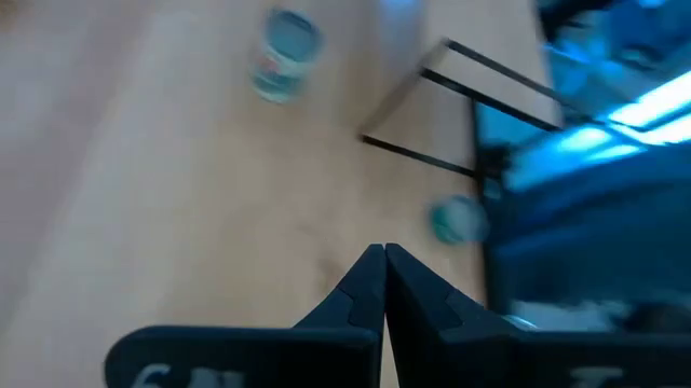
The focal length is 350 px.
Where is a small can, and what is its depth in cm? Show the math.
Location: (292, 44)
Edge pixels: (259, 49), (312, 65)
Size in pixels = sqrt((312 - 259)^2 + (65 - 49)^2) = 55 px
Real size: about 5.9 cm
Distance from the camera = focal length * real size / size in pixels = 350 * 5.9 / 55 = 37.5 cm
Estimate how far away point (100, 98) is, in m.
0.343
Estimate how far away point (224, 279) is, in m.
0.336
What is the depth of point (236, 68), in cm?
42.4
